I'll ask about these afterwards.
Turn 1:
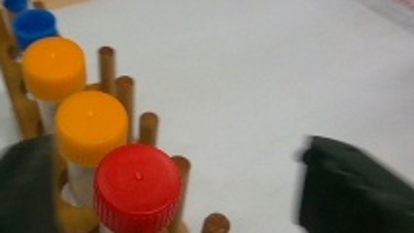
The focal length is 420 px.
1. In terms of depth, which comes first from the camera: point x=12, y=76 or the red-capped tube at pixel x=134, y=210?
It looks like the red-capped tube at pixel x=134, y=210 is nearer.
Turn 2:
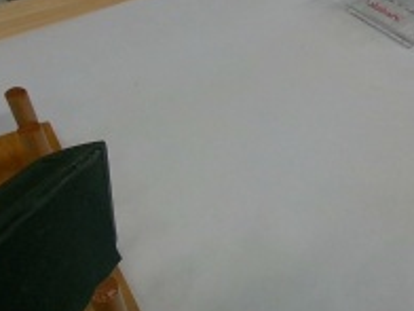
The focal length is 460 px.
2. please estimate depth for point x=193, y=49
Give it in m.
Somewhere near 0.38 m.
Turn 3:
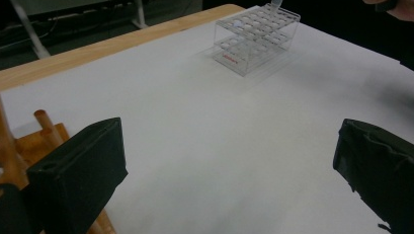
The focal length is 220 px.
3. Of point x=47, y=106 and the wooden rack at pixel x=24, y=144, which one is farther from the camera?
Looks like point x=47, y=106.
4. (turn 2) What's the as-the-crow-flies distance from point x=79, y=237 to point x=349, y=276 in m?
Estimated: 0.19 m.
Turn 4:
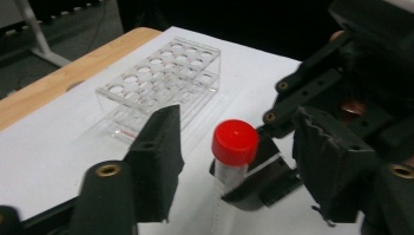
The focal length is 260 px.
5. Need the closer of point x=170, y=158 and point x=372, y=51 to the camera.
Point x=170, y=158 is in front.
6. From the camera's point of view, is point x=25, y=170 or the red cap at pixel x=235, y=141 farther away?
Point x=25, y=170 is further away.
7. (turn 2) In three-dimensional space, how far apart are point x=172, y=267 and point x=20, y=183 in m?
roughly 0.18 m
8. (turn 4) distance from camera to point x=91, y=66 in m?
Around 0.49 m.
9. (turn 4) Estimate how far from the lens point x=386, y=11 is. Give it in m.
Around 0.10 m.
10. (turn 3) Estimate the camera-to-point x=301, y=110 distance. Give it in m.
0.34 m.
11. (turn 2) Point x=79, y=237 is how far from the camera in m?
About 0.08 m from the camera.
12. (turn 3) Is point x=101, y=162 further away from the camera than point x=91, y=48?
No
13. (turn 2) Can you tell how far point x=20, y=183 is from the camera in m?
Its depth is about 0.08 m.
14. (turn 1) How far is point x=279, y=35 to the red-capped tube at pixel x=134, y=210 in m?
That's roughly 0.32 m.
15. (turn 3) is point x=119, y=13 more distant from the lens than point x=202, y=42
Yes
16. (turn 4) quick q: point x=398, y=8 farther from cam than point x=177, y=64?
No
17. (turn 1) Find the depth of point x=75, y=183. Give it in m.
The depth is 0.13 m.
